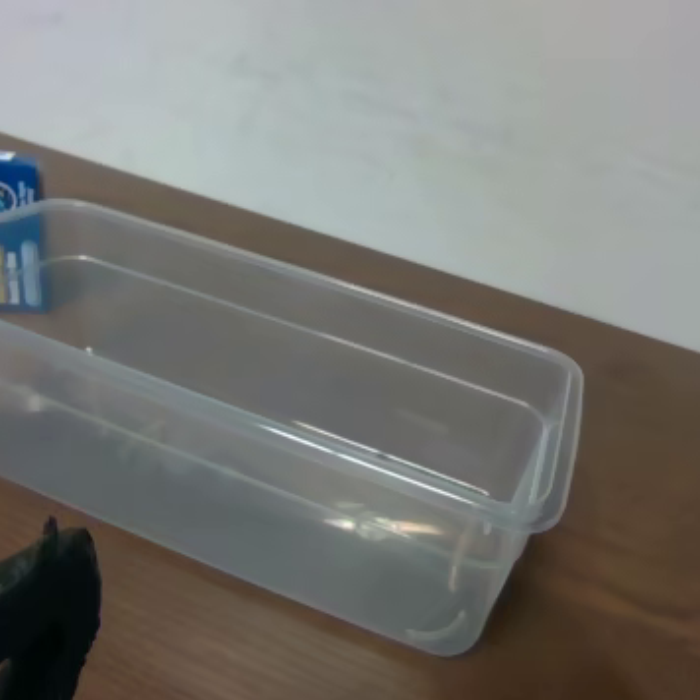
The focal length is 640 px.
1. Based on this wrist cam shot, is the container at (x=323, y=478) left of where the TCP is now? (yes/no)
Yes
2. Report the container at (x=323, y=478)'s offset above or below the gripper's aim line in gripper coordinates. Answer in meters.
Down 0.071 m
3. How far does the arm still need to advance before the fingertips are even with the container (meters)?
0.125 m
